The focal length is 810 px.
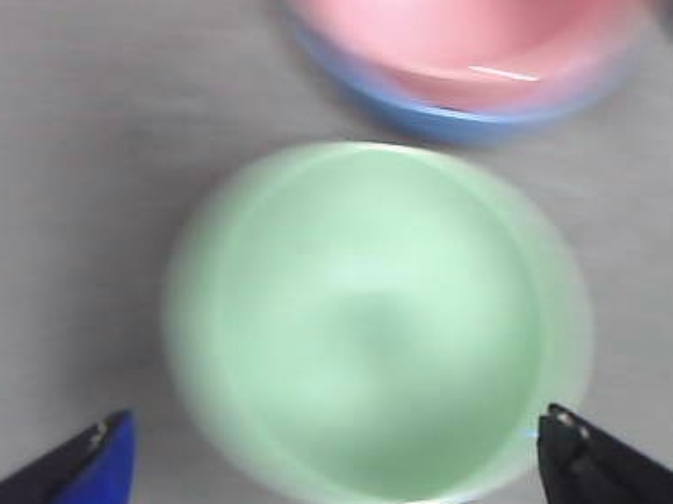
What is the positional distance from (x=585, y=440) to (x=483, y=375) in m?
0.233

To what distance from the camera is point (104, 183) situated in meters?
0.428

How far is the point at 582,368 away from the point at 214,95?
0.240 metres

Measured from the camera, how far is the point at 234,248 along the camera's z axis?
33.9 cm

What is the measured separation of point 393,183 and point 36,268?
0.186 m

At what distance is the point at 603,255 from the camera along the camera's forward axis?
0.409 meters

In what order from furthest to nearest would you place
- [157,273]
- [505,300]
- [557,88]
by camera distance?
[157,273] > [557,88] > [505,300]

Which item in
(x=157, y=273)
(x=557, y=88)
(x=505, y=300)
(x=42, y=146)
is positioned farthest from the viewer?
(x=42, y=146)

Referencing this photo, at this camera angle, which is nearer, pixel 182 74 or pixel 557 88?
pixel 557 88

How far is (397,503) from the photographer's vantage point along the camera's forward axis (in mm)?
295

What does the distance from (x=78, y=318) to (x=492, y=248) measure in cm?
20.3

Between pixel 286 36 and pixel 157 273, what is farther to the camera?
pixel 286 36

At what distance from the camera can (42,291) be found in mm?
406

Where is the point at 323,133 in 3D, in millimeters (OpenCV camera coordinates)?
(-7, -64, 439)

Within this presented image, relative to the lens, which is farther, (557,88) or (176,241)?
(176,241)

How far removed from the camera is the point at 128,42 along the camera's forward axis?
46.2 cm

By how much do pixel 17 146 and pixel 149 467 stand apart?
18.7 centimetres

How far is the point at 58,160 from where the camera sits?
43.3 cm

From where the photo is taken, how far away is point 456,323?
0.368 meters

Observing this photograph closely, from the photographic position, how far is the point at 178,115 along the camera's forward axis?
1.456 ft

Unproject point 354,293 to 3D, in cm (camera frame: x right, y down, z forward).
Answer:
(0.9, 2.0, 38.9)

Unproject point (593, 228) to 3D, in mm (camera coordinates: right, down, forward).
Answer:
(130, -12, 414)

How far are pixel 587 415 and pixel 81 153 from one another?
0.289 metres
